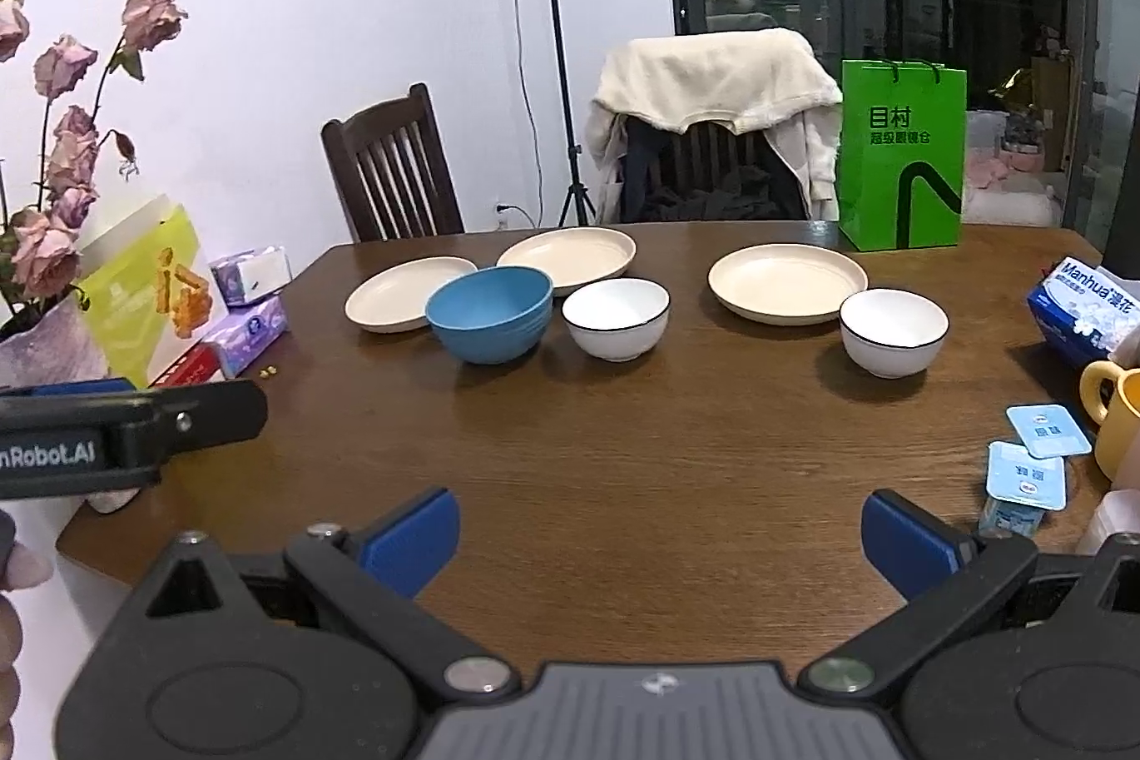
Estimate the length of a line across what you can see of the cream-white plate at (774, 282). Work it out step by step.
Actual size ≈ 19.9 cm
Opposite edges: (709, 285), (867, 285)
Size in pixels = 867 − 709 = 158 px
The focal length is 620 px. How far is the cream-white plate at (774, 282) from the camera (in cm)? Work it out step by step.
Depth = focal length × actual size ÷ size in pixels = 620 × 19.9 ÷ 158 = 78.1 cm
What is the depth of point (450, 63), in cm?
157.3
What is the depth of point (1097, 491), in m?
0.44
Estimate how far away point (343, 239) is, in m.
1.13
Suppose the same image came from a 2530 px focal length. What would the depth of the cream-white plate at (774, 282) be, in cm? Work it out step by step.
Depth = focal length × actual size ÷ size in pixels = 2530 × 19.9 ÷ 158 = 318.7 cm
